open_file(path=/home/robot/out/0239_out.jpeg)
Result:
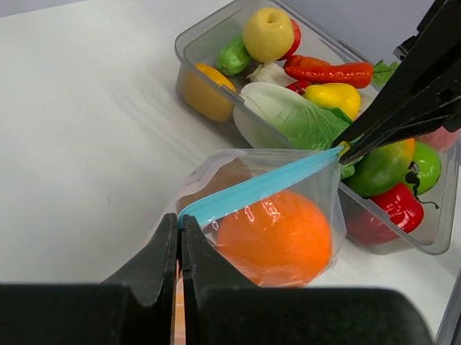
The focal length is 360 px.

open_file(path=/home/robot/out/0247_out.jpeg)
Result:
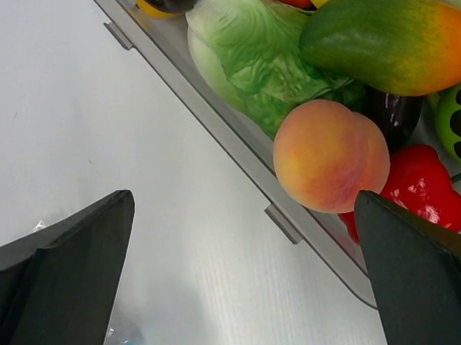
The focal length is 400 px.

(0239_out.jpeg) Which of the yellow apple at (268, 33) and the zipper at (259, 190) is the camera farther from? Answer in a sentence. Comparing the yellow apple at (268, 33) with the zipper at (259, 190), the object at greater depth is the yellow apple.
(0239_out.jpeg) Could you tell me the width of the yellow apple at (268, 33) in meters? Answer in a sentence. The yellow apple at (268, 33) is approximately 0.075 m in width.
